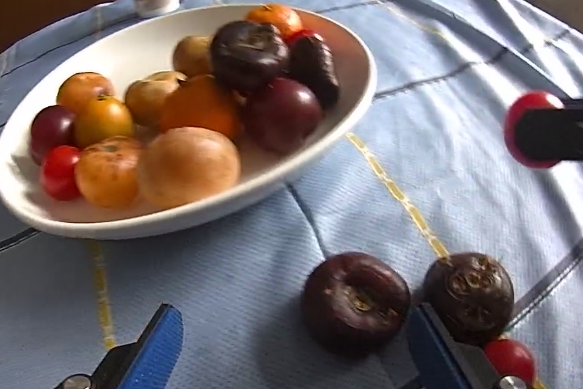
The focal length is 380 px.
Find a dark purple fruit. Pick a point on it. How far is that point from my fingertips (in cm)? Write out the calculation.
Where the fingertips would meet: pixel (293, 313), depth ≈ 13.1 cm
Dark purple fruit: pixel (355, 304), depth ≈ 13.5 cm
Forward = object depth - fingertip depth = 13.5 - 13.1 = 0.4 cm
Right of the fingertips ≈ 2.3 cm
Down from the fingertips ≈ -0.2 cm
Distance = sqrt(forward^2 + right^2 + down^2) = sqrt(0.4^2 + 2.3^2 + (-0.2)^2) = 2.3 cm
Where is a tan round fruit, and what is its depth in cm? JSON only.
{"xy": [189, 163], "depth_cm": 14.6}
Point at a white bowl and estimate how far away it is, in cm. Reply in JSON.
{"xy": [138, 50], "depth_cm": 29.0}
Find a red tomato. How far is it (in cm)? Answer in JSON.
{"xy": [57, 178], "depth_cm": 17.2}
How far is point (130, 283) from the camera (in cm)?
16.6
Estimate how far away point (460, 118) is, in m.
0.232
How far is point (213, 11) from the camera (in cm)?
30.0
